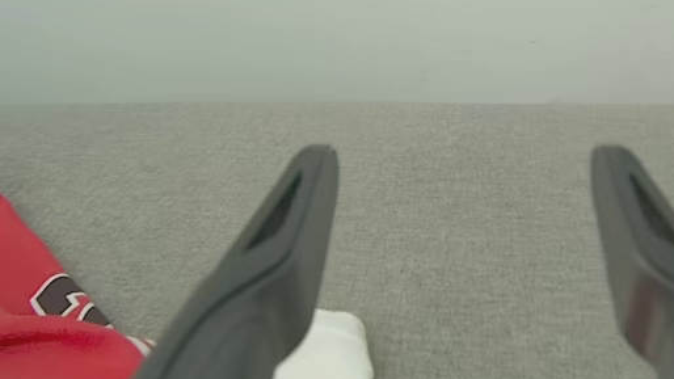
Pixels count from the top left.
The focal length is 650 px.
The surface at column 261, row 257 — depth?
0.088 metres, roughly.

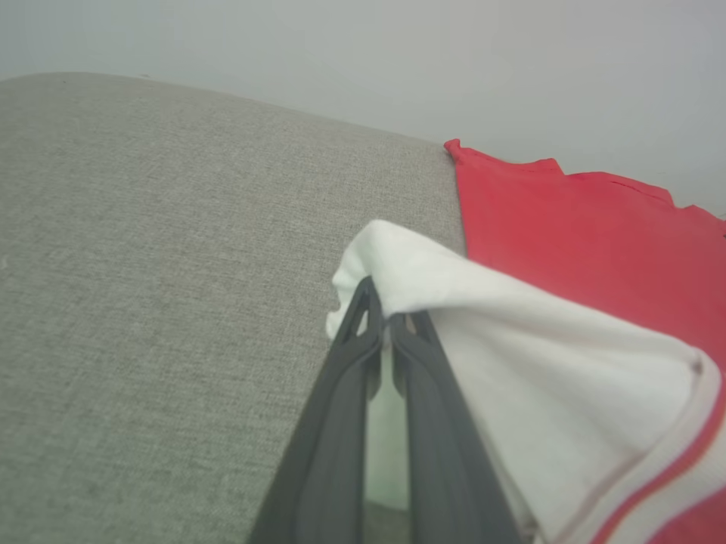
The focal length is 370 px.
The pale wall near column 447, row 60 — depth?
0.443 metres, roughly.

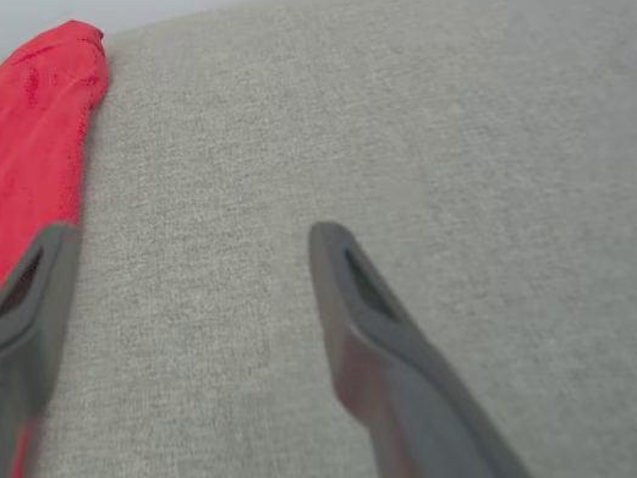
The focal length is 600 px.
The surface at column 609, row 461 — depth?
0.174 metres, roughly.

